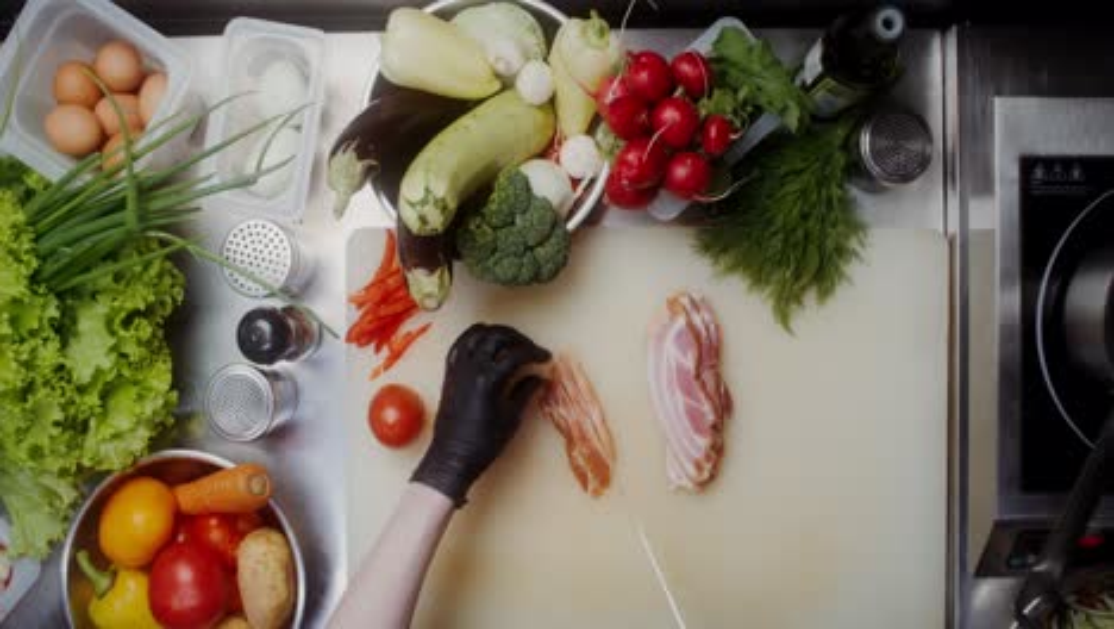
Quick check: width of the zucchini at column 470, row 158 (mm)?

roughly 61 mm

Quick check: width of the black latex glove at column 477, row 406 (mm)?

roughly 81 mm

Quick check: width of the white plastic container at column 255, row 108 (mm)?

roughly 105 mm

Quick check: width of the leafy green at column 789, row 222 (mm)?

roughly 139 mm

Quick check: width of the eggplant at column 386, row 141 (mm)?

roughly 65 mm

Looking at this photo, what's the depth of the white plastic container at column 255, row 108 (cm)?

It's roughly 153.9 cm from the lens.

